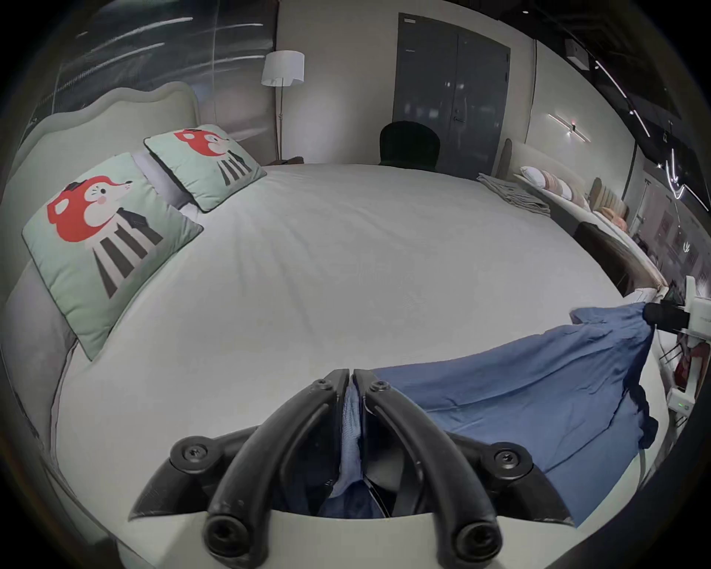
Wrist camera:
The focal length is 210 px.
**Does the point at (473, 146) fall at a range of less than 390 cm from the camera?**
yep

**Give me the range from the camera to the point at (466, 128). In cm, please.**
approx. 187.3 cm

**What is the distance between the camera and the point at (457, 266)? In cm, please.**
approx. 36.4 cm

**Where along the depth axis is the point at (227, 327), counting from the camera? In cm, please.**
approx. 24.7 cm

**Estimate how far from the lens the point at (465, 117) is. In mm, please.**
approx. 1775 mm

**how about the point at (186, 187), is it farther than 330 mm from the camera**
yep

